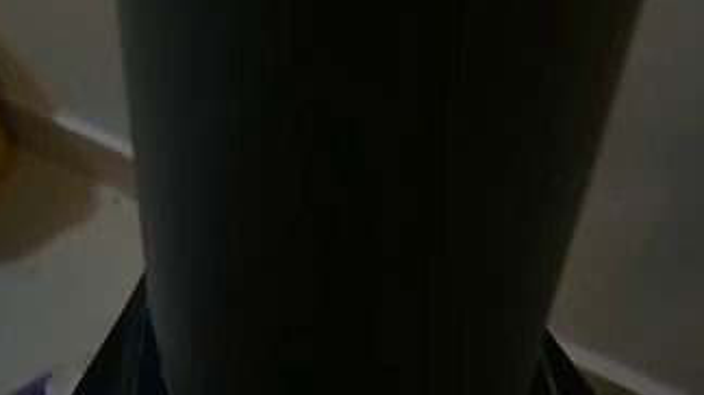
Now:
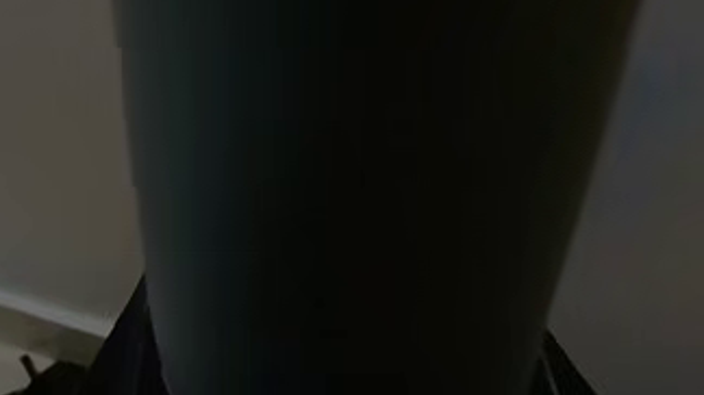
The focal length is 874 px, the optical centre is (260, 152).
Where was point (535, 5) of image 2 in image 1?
on the gripper
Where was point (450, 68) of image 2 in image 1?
on the gripper
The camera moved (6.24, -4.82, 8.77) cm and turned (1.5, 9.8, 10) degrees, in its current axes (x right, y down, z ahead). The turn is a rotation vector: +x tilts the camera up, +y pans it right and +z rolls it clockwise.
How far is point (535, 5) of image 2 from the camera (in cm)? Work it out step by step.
In image 1: it moves with the camera, so can't triangulate
Depth by eye ≈ 4.5 cm
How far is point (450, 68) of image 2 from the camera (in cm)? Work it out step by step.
In image 1: it moves with the camera, so can't triangulate
Depth by eye ≈ 4.6 cm
